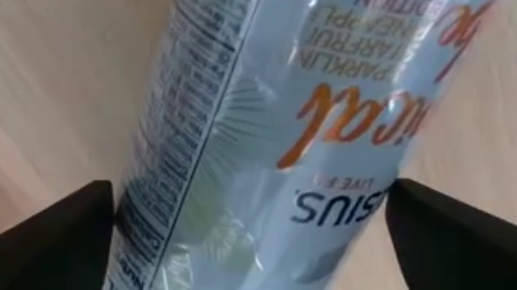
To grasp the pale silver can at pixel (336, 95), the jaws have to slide right.
